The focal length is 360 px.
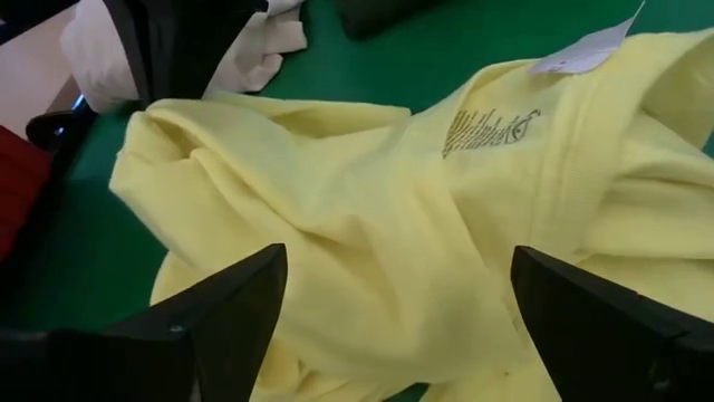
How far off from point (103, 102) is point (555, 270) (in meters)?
0.525

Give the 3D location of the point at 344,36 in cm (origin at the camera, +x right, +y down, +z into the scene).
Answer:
(-1.7, -18.6, 39.6)

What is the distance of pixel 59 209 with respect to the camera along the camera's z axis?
0.401m

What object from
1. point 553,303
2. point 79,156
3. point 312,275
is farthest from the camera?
point 79,156

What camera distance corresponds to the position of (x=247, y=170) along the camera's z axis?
0.148m

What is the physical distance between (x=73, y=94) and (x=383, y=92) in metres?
0.565

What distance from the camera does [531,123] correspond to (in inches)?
5.82

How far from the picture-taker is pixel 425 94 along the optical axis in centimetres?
29.7

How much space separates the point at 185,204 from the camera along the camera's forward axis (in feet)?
0.498

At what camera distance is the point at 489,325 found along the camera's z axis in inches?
5.28

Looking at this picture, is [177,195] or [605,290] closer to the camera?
[605,290]

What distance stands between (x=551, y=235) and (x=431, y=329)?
59 millimetres

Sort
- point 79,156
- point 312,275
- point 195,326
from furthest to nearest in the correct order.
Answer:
point 79,156 → point 312,275 → point 195,326

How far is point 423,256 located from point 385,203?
24 millimetres

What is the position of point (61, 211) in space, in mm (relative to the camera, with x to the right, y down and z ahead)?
(-332, 7, 398)

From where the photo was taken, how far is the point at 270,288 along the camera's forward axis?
92 mm

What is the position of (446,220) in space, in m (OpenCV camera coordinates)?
(0.032, 0.006, 0.134)

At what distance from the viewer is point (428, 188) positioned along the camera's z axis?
0.137 meters

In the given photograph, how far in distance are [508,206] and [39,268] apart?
0.432 metres

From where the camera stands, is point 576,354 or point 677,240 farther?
point 677,240

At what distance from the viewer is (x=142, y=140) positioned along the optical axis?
0.508 feet

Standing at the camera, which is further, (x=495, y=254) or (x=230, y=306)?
(x=495, y=254)

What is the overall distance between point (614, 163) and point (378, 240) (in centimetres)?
9.1
